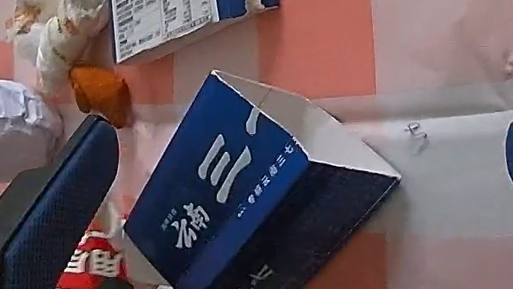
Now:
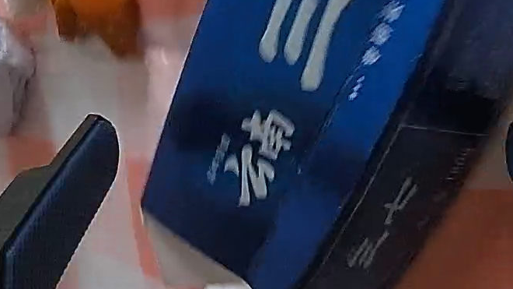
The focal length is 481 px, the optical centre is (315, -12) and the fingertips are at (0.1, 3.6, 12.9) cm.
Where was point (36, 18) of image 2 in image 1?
[62, 94]
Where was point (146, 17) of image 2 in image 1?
[133, 100]
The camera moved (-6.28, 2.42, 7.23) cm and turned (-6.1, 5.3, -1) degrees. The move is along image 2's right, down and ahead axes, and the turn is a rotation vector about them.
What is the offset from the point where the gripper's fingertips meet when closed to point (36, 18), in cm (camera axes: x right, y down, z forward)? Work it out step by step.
Match in image 1: (62, 94)
Lens distortion: too large to triangulate
Estimated depth ≈ 21.5 cm
Right of the camera ≈ -14.2 cm
Down from the camera ≈ 1.5 cm
From the fingertips = (right, down, depth) - fingertips = (-14.2, 1.5, 21.5) - (0.1, 3.6, 12.9) = (-14.3, -2.1, 8.6) cm
Between the fingers? no
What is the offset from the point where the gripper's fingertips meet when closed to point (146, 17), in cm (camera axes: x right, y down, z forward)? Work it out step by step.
Match in image 1: (133, 100)
Lens distortion: too large to triangulate
Estimated depth ≈ 17.8 cm
Right of the camera ≈ -6.5 cm
Down from the camera ≈ 1.1 cm
From the fingertips = (right, down, depth) - fingertips = (-6.5, 1.1, 17.8) - (0.1, 3.6, 12.9) = (-6.6, -2.5, 4.9) cm
Between the fingers? no
